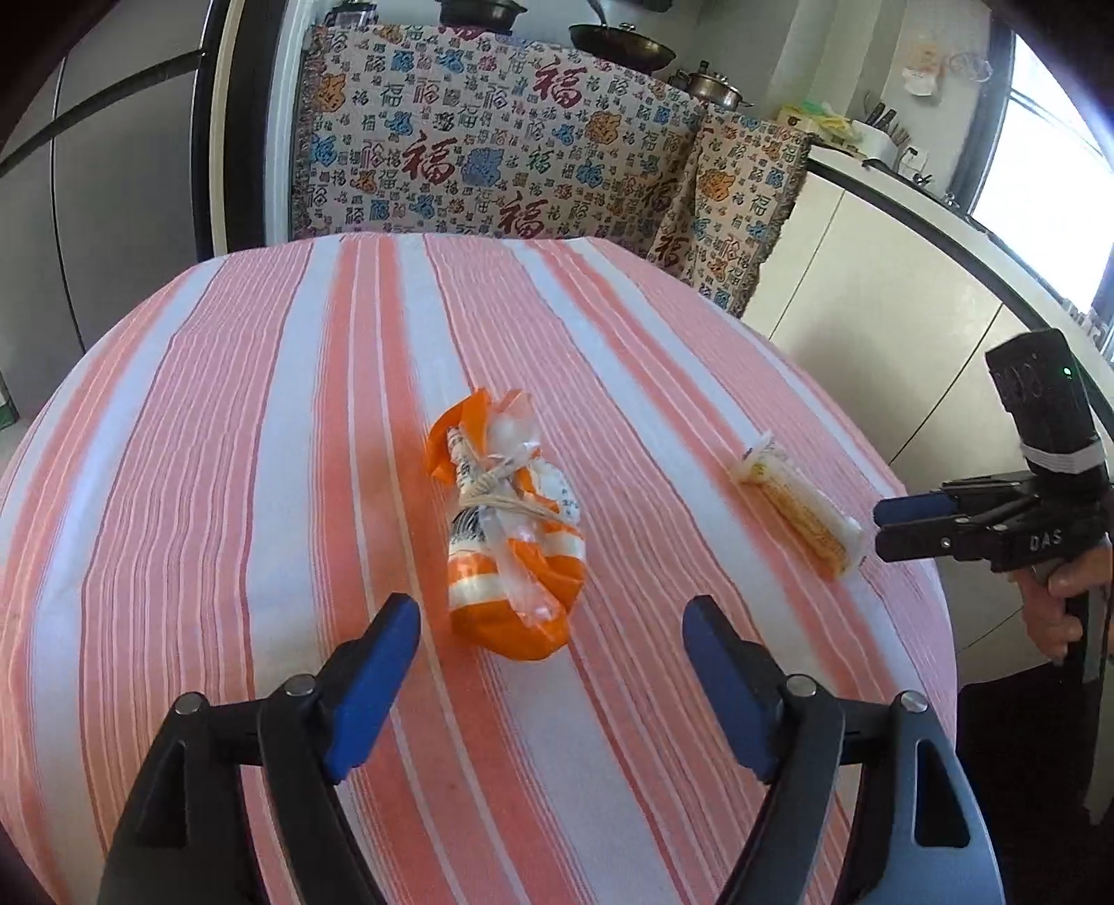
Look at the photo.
The z-distance from the camera to the patterned cloth @ (423, 127) is 62.5cm.
From the image, the width of the orange-and-white wrapper @ (516, 548) is estimated at 4.5cm.
The z-distance from the camera to the orange-and-white wrapper @ (516, 548) is 13.3cm.
Measured from the camera, the pink-striped cloth @ (218, 498) is 14.4cm away.
